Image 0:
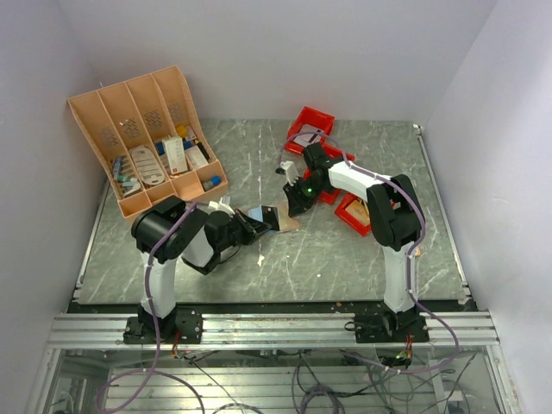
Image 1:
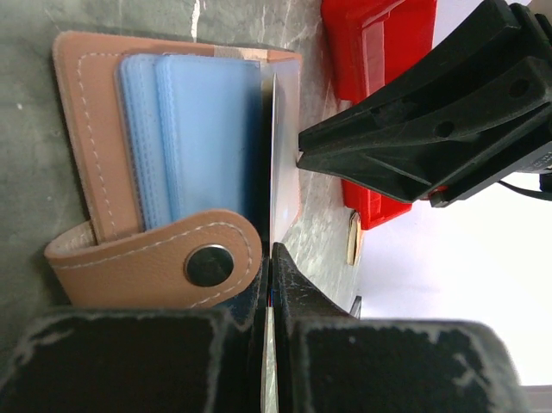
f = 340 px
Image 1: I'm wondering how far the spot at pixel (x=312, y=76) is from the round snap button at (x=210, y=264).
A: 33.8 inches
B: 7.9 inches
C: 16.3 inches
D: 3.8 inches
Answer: B: 7.9 inches
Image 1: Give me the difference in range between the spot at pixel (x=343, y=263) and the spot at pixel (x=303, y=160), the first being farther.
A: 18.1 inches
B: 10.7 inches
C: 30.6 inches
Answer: B: 10.7 inches
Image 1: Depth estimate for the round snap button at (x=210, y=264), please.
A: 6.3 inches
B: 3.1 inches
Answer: B: 3.1 inches
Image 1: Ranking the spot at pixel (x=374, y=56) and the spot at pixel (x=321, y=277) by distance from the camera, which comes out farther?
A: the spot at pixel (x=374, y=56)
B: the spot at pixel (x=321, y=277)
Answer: B: the spot at pixel (x=321, y=277)
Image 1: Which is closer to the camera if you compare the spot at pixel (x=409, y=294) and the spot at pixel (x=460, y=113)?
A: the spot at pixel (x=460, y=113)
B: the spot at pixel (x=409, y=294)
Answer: A: the spot at pixel (x=460, y=113)
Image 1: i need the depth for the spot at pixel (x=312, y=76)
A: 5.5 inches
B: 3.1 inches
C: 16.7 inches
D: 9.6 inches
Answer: D: 9.6 inches
